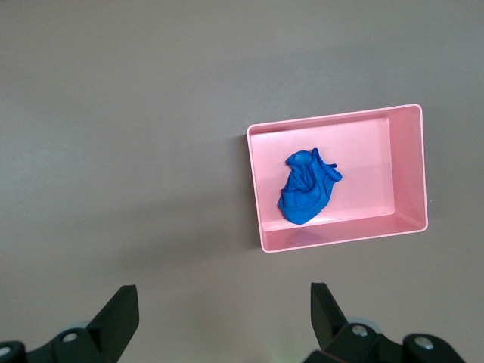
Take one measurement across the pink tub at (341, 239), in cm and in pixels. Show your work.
Real size ≈ 33.1 cm
Edges: (254, 189), (424, 168)
Size in pixels = √((424 - 254)² + (189 - 168)²) = 171 px
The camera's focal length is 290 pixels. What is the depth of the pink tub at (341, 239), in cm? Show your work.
Distance = focal length × real size / size in pixels = 290 × 33.1 / 171 = 56.1 cm
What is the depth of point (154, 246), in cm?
64.9
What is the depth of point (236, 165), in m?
0.627
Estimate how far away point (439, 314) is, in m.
0.687
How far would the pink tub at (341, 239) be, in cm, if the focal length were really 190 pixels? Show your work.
Distance = focal length × real size / size in pixels = 190 × 33.1 / 171 = 36.8 cm
